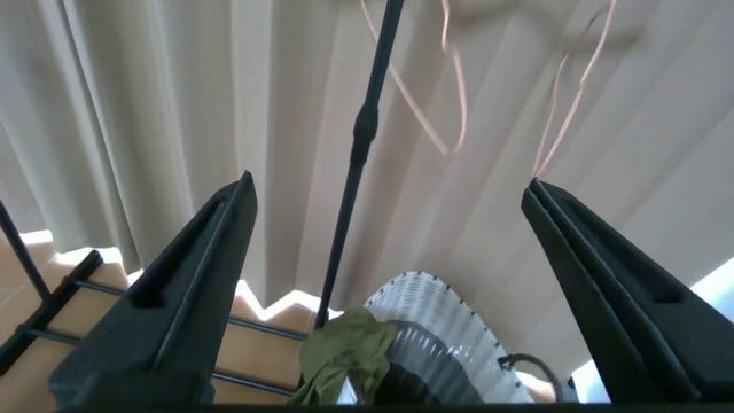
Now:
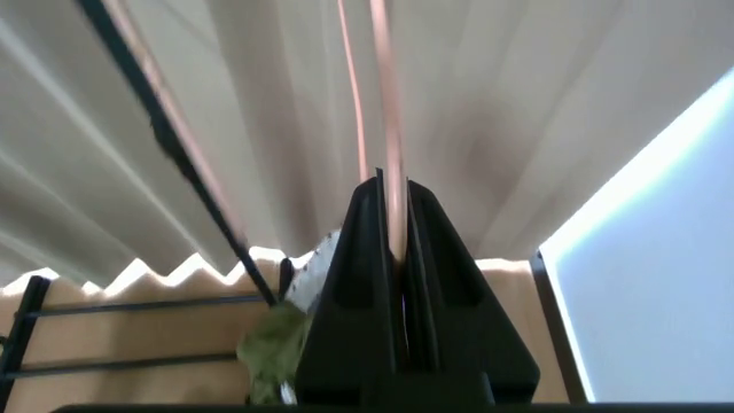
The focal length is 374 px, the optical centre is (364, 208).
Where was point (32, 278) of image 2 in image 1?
[92, 252]
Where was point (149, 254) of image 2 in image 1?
hidden
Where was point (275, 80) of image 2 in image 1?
[409, 127]
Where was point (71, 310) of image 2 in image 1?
[112, 290]
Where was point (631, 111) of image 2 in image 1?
[684, 234]
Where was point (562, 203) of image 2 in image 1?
hidden
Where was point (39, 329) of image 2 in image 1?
[77, 298]
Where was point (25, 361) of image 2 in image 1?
[51, 324]
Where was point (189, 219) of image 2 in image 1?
[265, 235]
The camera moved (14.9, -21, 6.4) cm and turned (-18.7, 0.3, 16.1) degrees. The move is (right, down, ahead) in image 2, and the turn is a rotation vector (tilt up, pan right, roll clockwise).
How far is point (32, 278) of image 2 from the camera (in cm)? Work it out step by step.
Match in image 1: (92, 252)
Lens distortion: small
With the camera's turn undone = (92, 252) rotated by (18.7, -0.3, -16.1) degrees = (99, 204)
Disparity in y = 204 - 278 = -74 px
Pixels from centre = 204 - 208 = -4 px
Depth = (focal length * move down - pixels from centre * move ahead) / disparity = (374 * (-21) - (-4) * 6.4) / (-74) = (-7854 - (-25.6)) / (-74) = -7828.4 / (-74) = 105.8 cm
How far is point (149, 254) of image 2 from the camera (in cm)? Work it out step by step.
Match in image 1: hidden, so can't triangulate
Estimated depth: about 103.2 cm
